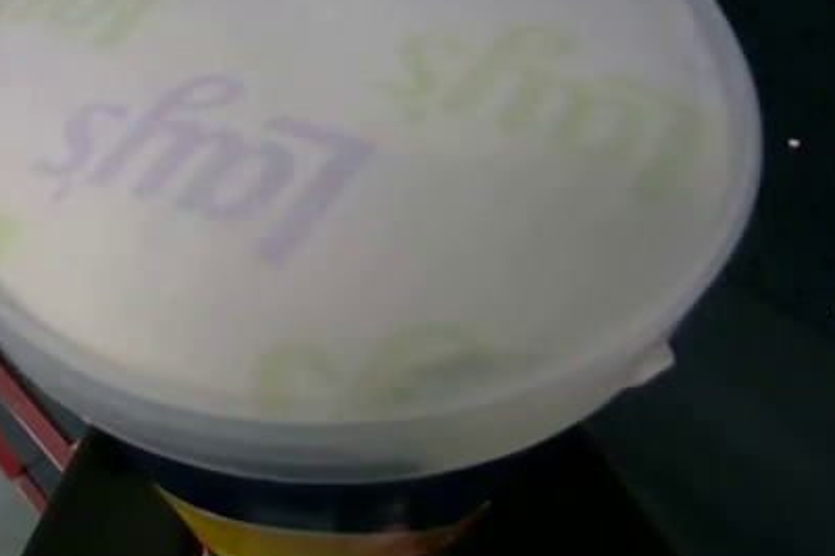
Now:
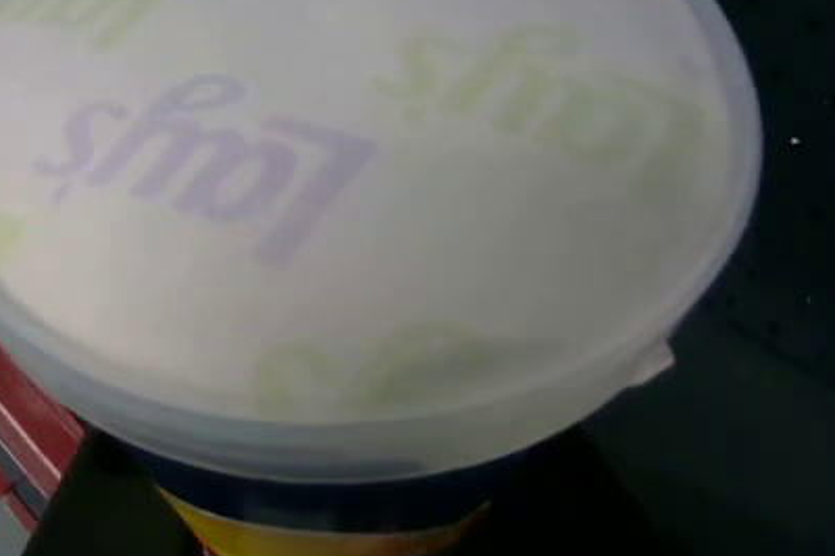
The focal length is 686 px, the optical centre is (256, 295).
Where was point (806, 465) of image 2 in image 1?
[831, 426]
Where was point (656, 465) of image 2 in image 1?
[682, 422]
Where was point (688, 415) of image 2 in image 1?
[712, 376]
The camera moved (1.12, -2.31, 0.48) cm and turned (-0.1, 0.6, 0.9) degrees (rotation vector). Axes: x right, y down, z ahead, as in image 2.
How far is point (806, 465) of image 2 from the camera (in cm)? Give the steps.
In image 1: (831, 426)
Lens distortion: small
With the camera's turn undone = (831, 426) rotated by (0.1, -0.6, -0.9) degrees = (821, 415)
Parallax in y = 415 − 465 = -50 px
Pixels from centre = 415 − 295 = 120 px
Depth = (focal length × move down − pixels from centre × move ahead) / parallax = (686 × (-2.31) − 120 × 0.48) / (-50) = (-1584.66 − 57.6) / (-50) = -1642.26 / (-50) = 32.8 cm
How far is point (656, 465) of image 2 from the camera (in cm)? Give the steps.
In image 1: (682, 422)
Lens distortion: small
With the camera's turn undone = (682, 422) rotated by (0.1, -0.6, -0.9) degrees = (674, 413)
Parallax in y = 413 − 465 = -52 px
Pixels from centre = 413 − 295 = 118 px
Depth = (focal length × move down − pixels from centre × move ahead) / parallax = (686 × (-2.31) − 118 × 0.48) / (-52) = (-1584.66 − 56.64) / (-52) = -1641.3 / (-52) = 31.6 cm
